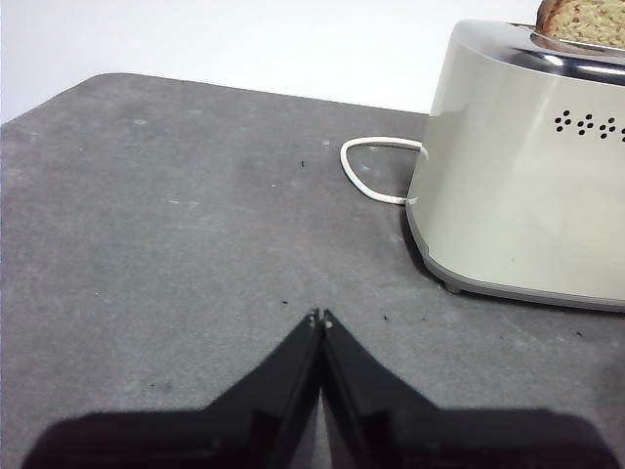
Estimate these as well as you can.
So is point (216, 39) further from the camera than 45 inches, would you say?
nope
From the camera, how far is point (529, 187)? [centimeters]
~27.7 centimeters
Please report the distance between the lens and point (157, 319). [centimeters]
~28.5 centimeters
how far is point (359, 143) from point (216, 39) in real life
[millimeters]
~304 millimeters
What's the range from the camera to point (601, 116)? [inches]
~9.8 inches
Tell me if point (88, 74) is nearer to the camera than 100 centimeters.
yep
